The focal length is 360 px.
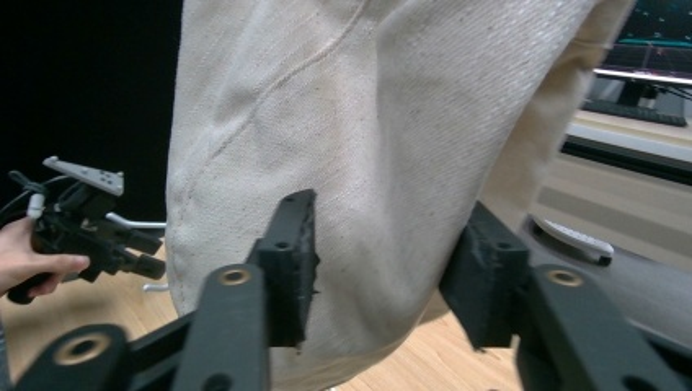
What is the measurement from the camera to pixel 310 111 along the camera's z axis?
0.120 m

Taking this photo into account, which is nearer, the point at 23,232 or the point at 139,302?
the point at 23,232

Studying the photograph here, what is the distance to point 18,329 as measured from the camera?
0.400 meters

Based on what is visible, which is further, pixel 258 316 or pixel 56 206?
pixel 56 206

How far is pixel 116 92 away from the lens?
100.3cm

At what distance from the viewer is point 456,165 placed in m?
0.083

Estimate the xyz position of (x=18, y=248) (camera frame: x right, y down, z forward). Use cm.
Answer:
(-31.9, 5.2, 34.4)

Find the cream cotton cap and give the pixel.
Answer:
(384, 139)

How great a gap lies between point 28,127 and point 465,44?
1165 mm

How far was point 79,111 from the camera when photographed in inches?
37.56

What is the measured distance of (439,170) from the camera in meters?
0.086

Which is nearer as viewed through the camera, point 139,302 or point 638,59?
point 139,302

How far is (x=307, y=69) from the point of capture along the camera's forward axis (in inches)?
4.76

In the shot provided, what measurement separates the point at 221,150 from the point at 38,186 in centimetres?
35.0

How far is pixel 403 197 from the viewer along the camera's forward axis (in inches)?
3.65

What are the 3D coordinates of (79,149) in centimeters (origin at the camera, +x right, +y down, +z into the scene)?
(-73.9, -12.8, 97.7)

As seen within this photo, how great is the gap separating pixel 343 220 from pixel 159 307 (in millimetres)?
433

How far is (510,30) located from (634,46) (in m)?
1.763
